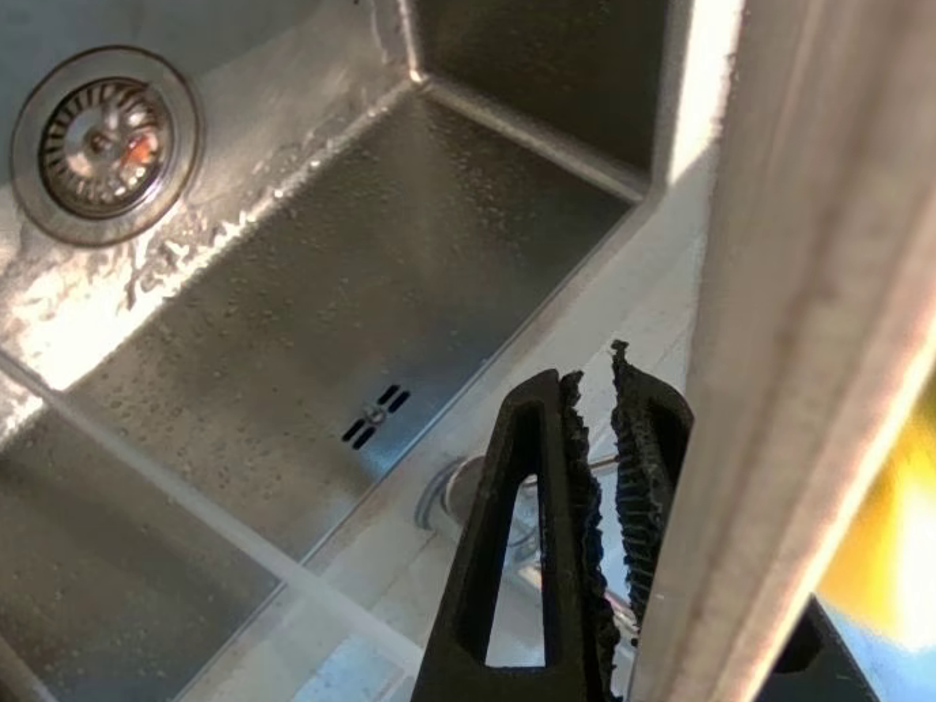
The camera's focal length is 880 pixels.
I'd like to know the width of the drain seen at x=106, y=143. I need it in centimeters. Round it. 11 centimeters
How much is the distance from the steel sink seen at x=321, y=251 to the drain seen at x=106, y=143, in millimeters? Somewhere around 151 millimeters.
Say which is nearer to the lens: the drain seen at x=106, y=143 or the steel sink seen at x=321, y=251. The drain, by the look of it.
